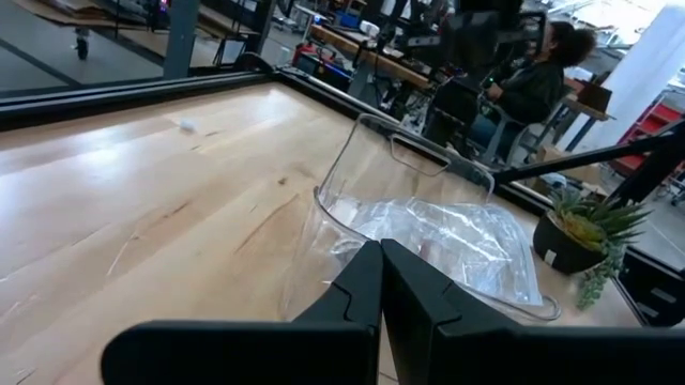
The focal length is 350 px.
From the look of it, point (x=212, y=247) is 0.287 m from the camera.
Going straight from point (x=465, y=117) to point (x=99, y=360) covers 0.652 m.
The scene depth at point (x=632, y=182) is 0.628 m.
Point (x=99, y=360) is at a depth of 0.187 m.
The photo places point (x=113, y=66) at a depth of 2.377 m.
Of point (x=547, y=169) and point (x=121, y=224), the camera is farther from point (x=547, y=169).
The depth of point (x=465, y=117) is 0.669 m.
